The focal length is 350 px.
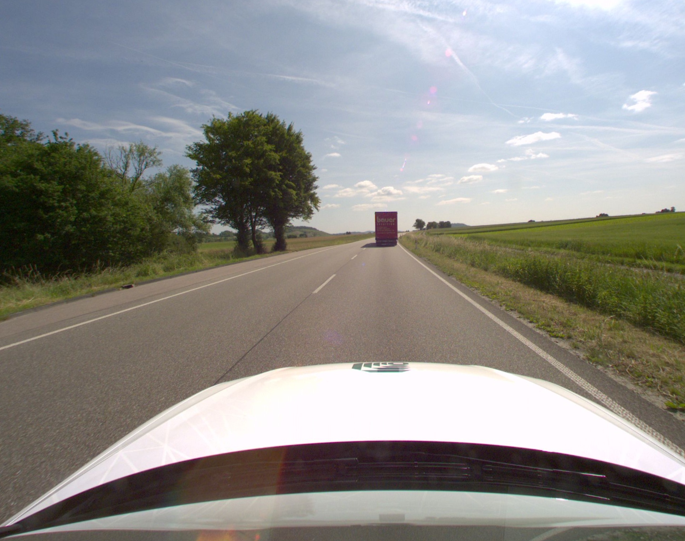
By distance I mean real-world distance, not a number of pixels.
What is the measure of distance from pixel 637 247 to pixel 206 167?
27738 mm

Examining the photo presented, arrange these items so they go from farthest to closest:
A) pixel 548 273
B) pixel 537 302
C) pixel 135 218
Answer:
pixel 135 218, pixel 548 273, pixel 537 302

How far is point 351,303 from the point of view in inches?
306

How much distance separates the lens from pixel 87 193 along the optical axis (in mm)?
28578

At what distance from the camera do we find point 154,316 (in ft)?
24.5

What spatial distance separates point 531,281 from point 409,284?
359 centimetres

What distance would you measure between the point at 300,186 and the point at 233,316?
26467 millimetres

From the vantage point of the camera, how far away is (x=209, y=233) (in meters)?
44.6

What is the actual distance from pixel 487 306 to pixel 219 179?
2540 centimetres

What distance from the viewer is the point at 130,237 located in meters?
27.8

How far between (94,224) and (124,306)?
70.3ft

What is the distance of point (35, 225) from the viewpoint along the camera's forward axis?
24.9 metres

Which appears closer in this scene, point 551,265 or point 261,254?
point 551,265

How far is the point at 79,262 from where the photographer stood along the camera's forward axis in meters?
25.6

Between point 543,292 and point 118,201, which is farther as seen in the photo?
point 118,201

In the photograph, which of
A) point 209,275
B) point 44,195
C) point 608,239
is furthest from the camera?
point 44,195

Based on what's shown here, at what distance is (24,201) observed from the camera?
25589 mm

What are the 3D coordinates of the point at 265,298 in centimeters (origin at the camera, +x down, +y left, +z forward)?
(64, 181, 872)

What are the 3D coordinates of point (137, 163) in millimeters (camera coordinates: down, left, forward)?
(-11266, 21378, 37635)

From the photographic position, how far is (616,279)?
21.0ft

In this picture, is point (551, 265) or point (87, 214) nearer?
point (551, 265)

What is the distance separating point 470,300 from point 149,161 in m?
39.5

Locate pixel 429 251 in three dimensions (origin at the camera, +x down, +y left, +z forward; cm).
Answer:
(-156, -715, 2743)
